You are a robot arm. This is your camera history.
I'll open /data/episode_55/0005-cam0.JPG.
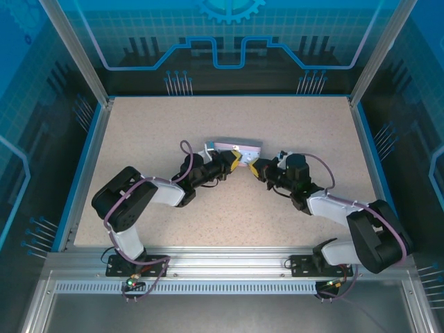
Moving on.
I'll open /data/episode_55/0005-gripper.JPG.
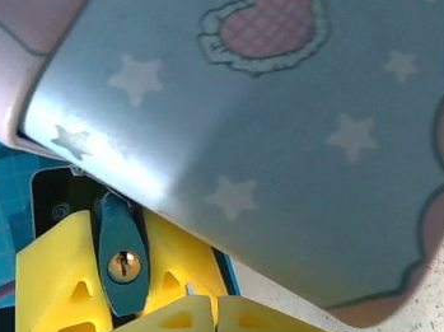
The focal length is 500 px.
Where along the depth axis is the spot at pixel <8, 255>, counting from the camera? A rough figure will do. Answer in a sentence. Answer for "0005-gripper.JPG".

The z-distance from the camera to the spot at pixel <8, 255> is 0.74 m.

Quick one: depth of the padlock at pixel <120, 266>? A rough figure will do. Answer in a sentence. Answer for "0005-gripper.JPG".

The camera's distance to the padlock at pixel <120, 266> comes out to 0.12 m.

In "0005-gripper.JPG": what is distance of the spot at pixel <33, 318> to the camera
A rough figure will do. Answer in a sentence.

In camera coordinates, the spot at pixel <33, 318> has a depth of 0.13 m.

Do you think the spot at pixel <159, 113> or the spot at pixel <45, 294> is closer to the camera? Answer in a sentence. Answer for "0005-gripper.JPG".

Depth-wise, of the spot at pixel <159, 113> and the spot at pixel <45, 294>, the nearer is the spot at pixel <159, 113>.

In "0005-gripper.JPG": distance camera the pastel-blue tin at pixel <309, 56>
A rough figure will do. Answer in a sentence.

From where the picture was taken, the pastel-blue tin at pixel <309, 56> is about 0.06 m away.

